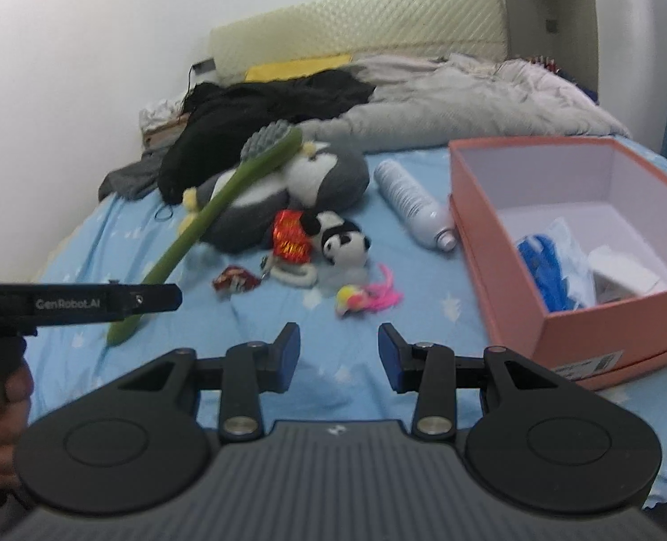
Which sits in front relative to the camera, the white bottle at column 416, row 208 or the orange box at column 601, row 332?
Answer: The orange box, I think.
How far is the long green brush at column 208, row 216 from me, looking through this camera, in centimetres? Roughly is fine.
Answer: Somewhere near 46 cm.
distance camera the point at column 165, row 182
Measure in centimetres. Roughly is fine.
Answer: I'd say 72 cm.
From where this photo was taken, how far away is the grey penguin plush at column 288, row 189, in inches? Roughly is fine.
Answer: 20 in.
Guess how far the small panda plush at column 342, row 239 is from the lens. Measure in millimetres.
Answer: The depth is 414 mm.
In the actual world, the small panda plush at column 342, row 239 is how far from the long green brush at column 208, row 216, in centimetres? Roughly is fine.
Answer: ~20 cm
